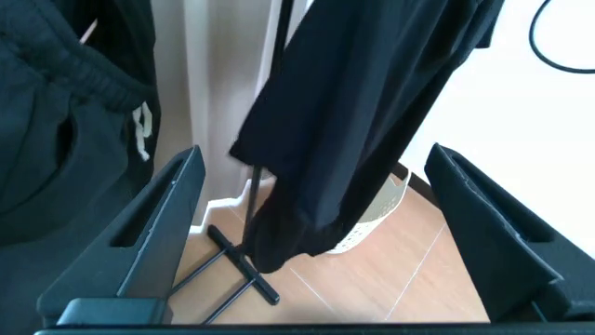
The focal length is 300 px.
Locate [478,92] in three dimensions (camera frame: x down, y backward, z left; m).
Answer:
(-0.297, -1.187, -0.726)

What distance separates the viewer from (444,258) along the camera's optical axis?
1385mm

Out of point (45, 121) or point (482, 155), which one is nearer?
point (45, 121)

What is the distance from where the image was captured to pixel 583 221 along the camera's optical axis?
114.3 centimetres

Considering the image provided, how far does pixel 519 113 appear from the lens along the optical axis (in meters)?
1.122

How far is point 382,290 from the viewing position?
122.8 centimetres

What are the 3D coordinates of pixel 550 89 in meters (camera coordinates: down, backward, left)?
(-0.267, -1.027, -0.879)

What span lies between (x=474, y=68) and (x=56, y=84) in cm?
131.6

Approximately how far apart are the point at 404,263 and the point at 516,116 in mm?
740

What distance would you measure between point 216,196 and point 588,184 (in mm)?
1395

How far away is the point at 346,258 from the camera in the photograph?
4.251 ft

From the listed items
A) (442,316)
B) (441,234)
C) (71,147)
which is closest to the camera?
(71,147)

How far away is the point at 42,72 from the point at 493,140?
1.428 metres

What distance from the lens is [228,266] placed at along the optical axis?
1173 mm

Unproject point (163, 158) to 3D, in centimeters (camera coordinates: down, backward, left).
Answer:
(-2.5, -84.4, 37.2)

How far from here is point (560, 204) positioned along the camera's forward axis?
3.834 ft

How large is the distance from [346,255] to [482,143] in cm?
74.6

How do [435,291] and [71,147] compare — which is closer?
[71,147]

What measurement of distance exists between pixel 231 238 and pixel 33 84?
109.3cm

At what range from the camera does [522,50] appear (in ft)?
3.384

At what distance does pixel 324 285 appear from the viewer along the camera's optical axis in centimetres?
119.6

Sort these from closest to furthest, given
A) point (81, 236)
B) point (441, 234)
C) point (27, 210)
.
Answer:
point (27, 210) < point (81, 236) < point (441, 234)
